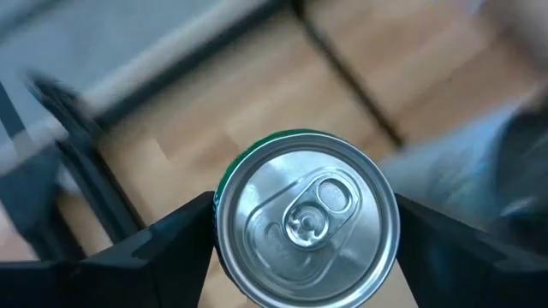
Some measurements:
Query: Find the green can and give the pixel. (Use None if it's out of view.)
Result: (306, 230)
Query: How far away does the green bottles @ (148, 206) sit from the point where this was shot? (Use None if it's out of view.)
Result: None
